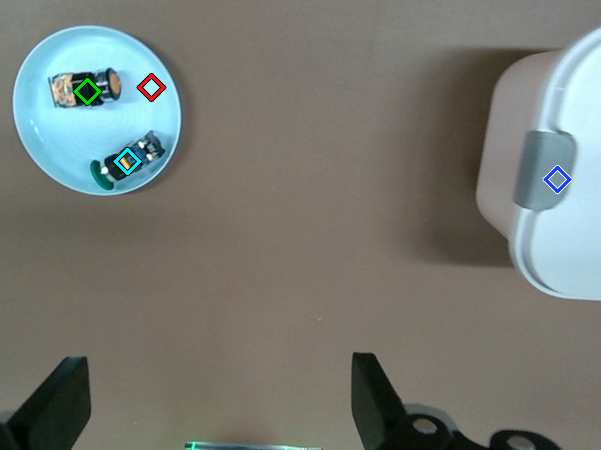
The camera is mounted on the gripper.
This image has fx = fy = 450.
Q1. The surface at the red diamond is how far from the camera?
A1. 48.9 cm.

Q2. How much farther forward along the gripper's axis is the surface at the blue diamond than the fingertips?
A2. 19.7 cm.

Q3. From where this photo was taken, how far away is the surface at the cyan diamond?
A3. 47.6 cm.

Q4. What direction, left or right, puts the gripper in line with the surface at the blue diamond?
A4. Right.

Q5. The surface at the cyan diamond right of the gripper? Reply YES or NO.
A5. NO.

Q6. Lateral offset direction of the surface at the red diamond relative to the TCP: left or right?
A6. Left.

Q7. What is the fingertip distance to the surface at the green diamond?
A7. 38.2 cm.

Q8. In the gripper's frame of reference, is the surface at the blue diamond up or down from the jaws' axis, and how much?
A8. Up by 5.8 cm.

